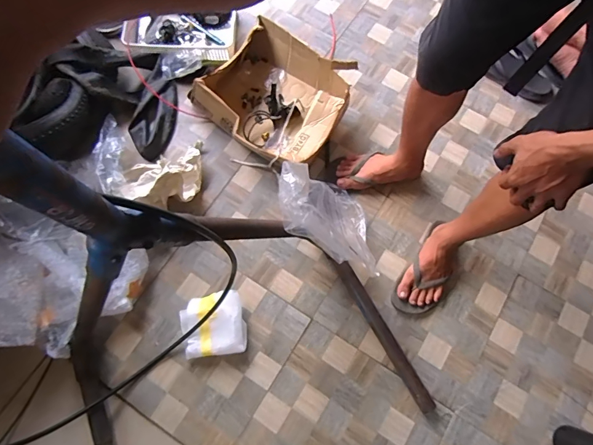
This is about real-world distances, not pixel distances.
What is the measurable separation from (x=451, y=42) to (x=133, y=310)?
2.960 ft

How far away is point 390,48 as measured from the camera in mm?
1252

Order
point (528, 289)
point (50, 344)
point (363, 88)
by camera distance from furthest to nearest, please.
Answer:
1. point (363, 88)
2. point (528, 289)
3. point (50, 344)

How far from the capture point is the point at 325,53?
1.273 m

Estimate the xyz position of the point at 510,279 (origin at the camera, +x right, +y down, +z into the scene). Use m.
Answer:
(0.558, 0.149, 1.019)

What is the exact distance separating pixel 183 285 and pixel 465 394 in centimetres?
74.0

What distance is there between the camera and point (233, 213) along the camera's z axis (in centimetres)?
106.5

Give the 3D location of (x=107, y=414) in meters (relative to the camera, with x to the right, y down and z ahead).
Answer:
(-0.433, 0.440, 0.893)

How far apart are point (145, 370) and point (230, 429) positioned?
245mm

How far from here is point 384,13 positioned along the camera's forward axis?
4.255 feet

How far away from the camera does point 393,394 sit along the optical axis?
92.8 centimetres

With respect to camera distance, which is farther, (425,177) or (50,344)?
(425,177)

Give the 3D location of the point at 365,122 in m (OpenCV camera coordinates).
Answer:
(0.207, -0.299, 1.165)

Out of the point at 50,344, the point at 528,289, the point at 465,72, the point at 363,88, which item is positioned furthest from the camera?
the point at 363,88

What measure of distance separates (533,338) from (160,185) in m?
1.004

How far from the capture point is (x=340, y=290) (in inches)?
39.71

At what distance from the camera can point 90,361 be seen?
925 millimetres

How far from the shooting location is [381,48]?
1.252 metres

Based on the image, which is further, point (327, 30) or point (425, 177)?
point (327, 30)

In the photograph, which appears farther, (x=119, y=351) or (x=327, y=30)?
(x=327, y=30)

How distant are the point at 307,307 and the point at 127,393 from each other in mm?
469

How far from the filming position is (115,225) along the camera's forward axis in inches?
16.50

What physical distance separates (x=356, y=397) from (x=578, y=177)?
662 millimetres
